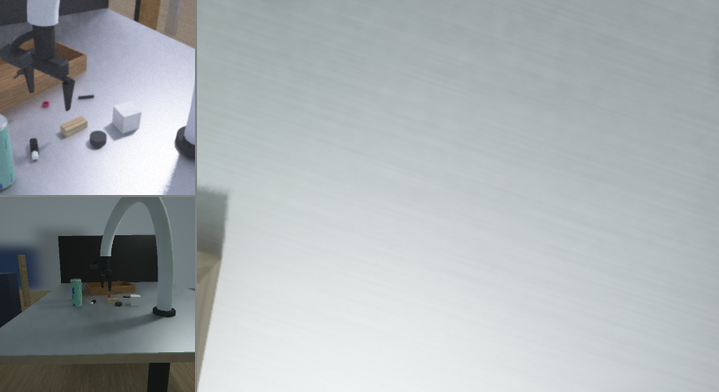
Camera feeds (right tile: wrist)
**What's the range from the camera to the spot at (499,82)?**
0.174 m.

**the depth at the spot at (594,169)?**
0.179 m.

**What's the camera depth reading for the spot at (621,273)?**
0.184 m.

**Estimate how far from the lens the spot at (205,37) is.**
0.172 m.

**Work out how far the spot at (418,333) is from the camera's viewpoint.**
0.187 m.

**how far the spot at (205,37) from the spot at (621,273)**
0.104 m.

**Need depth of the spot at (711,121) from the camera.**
0.177 m.

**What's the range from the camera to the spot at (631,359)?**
0.189 m.

